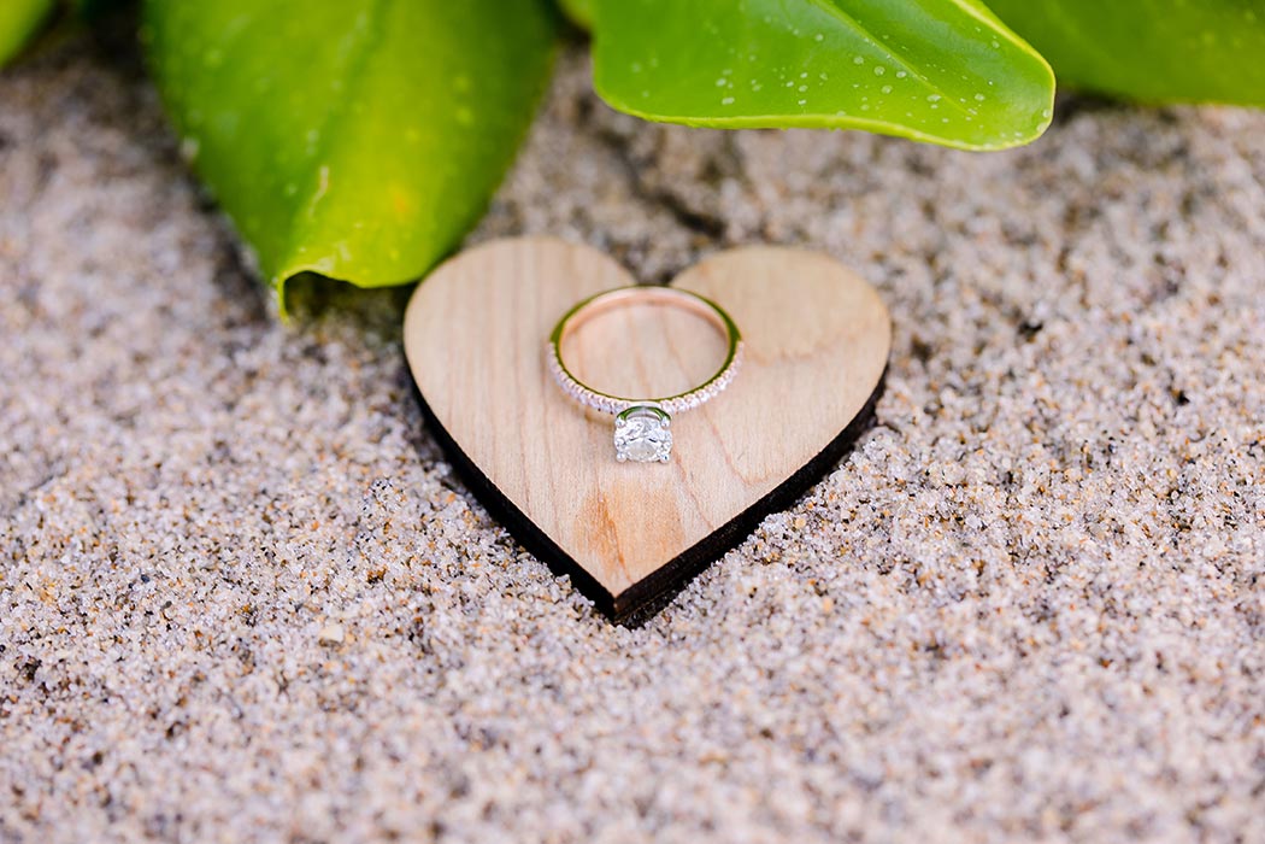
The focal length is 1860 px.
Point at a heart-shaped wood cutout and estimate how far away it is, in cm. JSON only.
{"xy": [640, 356], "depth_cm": 20.5}
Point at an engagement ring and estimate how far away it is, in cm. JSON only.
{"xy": [642, 412], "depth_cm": 19.1}
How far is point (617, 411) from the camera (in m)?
0.193
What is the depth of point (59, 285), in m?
0.229
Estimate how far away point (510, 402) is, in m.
0.197
